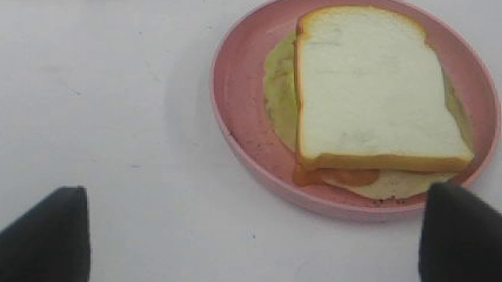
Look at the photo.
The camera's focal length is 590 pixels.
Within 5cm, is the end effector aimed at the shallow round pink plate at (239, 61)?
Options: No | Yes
No
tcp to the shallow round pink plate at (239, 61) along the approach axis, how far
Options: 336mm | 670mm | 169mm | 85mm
336mm
